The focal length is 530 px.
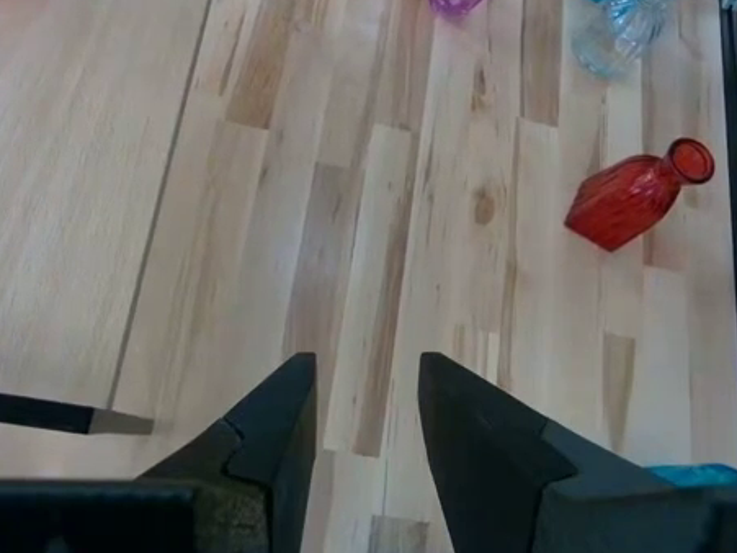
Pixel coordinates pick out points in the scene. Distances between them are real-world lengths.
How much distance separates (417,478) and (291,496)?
0.354 metres

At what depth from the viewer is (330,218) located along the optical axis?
1.450ft

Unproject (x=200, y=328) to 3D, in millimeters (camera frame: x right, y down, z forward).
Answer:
(-128, 39, 394)

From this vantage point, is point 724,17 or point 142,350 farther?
point 724,17

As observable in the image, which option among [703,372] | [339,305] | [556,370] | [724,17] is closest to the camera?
[339,305]

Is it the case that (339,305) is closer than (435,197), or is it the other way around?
(339,305)

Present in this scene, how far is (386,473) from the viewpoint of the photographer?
1.304ft

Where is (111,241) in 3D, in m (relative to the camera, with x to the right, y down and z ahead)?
(-0.127, -0.017, 0.253)

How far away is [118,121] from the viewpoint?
27.0 centimetres

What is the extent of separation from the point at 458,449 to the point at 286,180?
0.383 m

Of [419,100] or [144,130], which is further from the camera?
[419,100]

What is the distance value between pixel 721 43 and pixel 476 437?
69.6 centimetres

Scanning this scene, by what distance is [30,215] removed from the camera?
246 mm

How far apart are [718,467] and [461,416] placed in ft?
1.300

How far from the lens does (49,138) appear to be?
0.849ft

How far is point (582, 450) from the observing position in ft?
0.225

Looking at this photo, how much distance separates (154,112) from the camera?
0.276 meters

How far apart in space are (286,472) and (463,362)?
38.2 cm

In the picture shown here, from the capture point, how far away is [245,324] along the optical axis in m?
0.402

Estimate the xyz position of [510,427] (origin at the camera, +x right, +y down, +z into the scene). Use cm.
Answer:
(1.9, 2.1, 7.4)

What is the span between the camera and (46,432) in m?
0.349

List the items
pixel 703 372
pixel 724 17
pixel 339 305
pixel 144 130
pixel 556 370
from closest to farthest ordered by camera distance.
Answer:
pixel 144 130 → pixel 339 305 → pixel 556 370 → pixel 703 372 → pixel 724 17

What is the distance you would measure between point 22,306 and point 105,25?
16.1 cm
